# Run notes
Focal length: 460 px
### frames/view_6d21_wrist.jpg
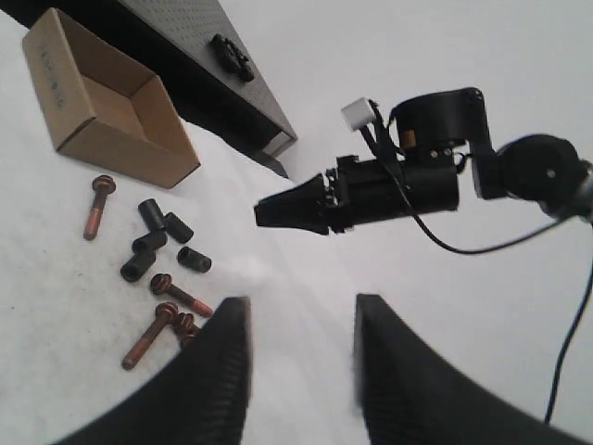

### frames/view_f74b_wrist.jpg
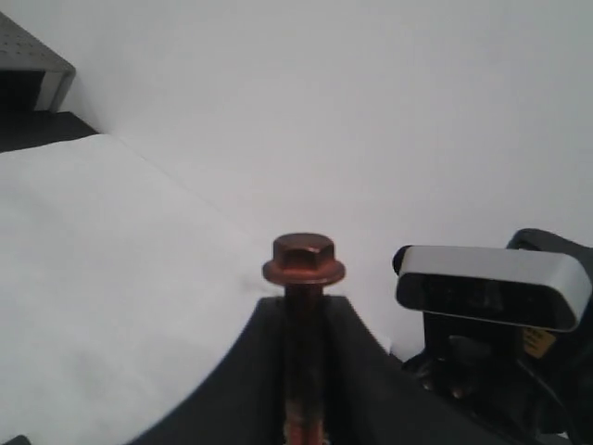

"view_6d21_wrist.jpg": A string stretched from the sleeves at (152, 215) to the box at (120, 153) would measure 7 cm.
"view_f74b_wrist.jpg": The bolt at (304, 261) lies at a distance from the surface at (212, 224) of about 61 cm.
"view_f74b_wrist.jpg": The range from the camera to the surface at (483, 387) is 22 cm.
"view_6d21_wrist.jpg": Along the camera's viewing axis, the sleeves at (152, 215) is 45 cm out.
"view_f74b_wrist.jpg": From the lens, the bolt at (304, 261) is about 10 cm away.
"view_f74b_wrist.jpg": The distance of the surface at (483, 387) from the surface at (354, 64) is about 47 cm.
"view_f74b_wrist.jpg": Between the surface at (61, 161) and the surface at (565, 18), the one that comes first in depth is the surface at (565, 18).
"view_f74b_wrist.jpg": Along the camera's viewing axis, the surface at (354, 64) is 60 cm out.
